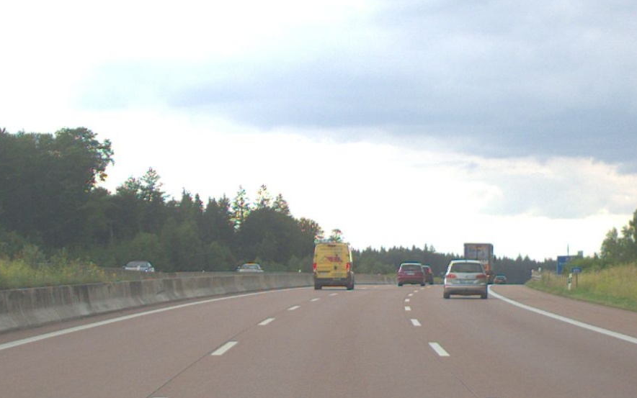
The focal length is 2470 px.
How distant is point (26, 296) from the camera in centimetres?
4882

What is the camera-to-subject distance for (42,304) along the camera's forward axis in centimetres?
5050

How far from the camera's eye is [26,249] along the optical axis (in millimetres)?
58008

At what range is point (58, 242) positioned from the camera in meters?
65.0

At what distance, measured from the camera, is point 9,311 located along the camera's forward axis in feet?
151
